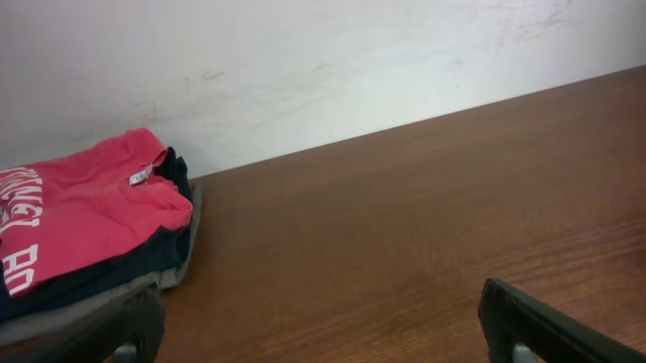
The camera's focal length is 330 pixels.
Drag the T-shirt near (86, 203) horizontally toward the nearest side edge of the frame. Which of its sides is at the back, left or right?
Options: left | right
right
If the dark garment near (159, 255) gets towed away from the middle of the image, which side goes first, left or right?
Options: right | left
left
